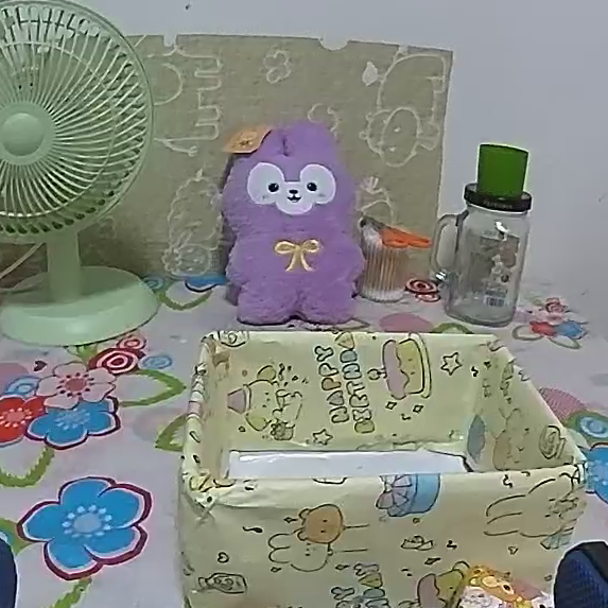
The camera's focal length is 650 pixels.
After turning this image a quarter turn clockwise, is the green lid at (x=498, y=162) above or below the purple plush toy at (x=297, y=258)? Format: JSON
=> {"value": "below"}
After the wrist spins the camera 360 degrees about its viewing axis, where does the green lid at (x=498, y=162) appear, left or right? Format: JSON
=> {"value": "right"}
